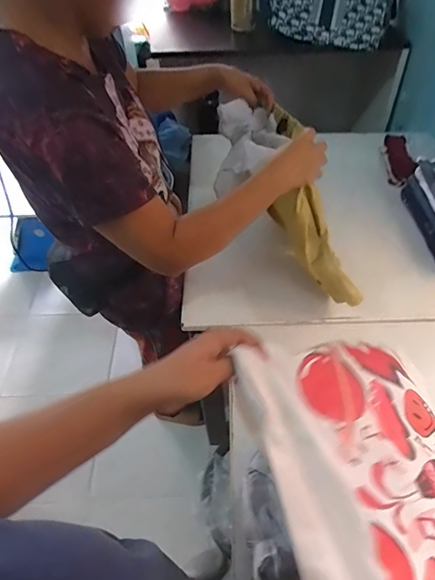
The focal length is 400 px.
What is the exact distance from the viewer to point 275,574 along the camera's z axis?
0.440 m

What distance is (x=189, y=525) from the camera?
1170 millimetres

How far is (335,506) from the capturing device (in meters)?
0.357

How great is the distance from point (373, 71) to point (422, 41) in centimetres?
33.5

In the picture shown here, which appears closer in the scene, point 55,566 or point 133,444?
point 55,566

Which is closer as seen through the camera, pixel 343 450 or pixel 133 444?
pixel 343 450

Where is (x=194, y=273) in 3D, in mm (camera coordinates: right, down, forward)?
(-48, -30, 927)

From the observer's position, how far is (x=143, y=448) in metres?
1.379

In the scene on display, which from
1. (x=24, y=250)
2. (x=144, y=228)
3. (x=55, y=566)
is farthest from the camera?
(x=24, y=250)

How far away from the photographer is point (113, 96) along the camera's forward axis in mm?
715

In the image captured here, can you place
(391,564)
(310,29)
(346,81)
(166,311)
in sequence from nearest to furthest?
(391,564) → (166,311) → (310,29) → (346,81)

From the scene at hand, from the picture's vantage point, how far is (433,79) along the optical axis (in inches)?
52.16

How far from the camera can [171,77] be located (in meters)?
0.878

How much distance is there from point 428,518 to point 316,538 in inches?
5.65

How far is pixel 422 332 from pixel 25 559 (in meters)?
0.823

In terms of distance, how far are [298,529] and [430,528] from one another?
0.160 metres

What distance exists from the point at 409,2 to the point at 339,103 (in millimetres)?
411

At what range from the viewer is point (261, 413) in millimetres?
386

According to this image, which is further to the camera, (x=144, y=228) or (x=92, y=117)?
(x=144, y=228)

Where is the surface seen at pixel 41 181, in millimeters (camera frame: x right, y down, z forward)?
(-236, -141, 597)

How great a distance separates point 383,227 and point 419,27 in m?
0.750

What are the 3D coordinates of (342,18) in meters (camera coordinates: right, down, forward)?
(0.373, -0.781, 1.274)

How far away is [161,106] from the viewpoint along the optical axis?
0.929 m
